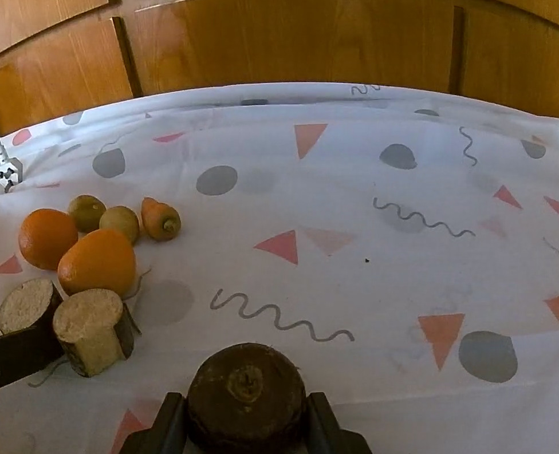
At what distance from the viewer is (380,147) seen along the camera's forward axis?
0.869ft

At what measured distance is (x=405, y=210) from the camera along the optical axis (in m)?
0.214

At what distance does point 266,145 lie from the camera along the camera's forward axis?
26.5 cm

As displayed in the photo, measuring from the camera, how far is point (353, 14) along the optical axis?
341mm

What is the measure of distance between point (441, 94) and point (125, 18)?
1.235 ft

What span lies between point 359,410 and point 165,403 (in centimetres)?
6.9

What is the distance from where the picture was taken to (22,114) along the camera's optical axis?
1.299 feet

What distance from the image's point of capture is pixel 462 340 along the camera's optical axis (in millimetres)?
135

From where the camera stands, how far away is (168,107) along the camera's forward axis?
1.272ft

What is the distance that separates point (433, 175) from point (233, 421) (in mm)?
226

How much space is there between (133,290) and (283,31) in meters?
0.329

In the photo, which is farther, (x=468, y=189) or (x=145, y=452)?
(x=468, y=189)

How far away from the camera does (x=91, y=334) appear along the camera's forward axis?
0.388ft

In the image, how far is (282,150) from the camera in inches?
10.43

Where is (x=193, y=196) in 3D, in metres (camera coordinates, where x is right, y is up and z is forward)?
(-0.058, 0.022, 0.238)

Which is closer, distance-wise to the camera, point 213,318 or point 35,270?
point 213,318

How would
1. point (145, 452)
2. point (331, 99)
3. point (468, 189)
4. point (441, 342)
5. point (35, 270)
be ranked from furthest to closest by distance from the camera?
point (331, 99), point (468, 189), point (35, 270), point (441, 342), point (145, 452)

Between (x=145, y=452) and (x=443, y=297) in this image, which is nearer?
(x=145, y=452)

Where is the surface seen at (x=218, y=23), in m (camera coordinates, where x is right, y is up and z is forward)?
(-0.061, 0.239, 0.353)

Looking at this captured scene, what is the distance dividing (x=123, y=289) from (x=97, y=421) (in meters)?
0.065

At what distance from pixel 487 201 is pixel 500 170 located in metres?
0.055

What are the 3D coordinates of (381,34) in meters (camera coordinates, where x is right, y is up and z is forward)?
(0.119, 0.227, 0.351)

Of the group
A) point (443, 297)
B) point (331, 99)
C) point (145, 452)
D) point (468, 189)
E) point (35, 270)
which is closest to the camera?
point (145, 452)
